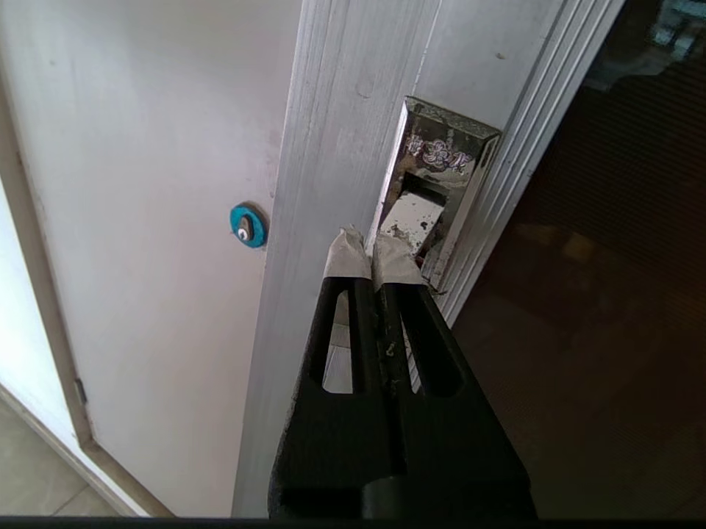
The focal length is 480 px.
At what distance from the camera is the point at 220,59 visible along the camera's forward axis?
44.7 centimetres

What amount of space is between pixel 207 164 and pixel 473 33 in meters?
0.436

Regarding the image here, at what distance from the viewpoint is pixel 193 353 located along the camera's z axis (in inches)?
27.71

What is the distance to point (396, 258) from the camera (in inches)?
4.73

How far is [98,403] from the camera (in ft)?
3.453

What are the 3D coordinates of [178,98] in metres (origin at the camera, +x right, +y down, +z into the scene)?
(-0.187, -0.177, 0.499)

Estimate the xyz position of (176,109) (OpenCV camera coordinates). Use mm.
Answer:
(-191, -168, 507)

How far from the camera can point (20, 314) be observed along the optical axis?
0.985 metres

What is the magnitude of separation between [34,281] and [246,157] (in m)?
0.656

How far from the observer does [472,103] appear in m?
0.139

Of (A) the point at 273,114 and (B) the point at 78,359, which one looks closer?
(A) the point at 273,114

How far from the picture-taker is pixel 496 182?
5.65 inches

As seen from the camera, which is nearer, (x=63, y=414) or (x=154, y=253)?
(x=154, y=253)

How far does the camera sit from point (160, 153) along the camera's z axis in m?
0.553

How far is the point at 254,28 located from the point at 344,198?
0.310 meters

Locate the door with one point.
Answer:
(628,294)

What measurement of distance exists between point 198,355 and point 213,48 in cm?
43.6

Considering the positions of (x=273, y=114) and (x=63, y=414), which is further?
(x=63, y=414)
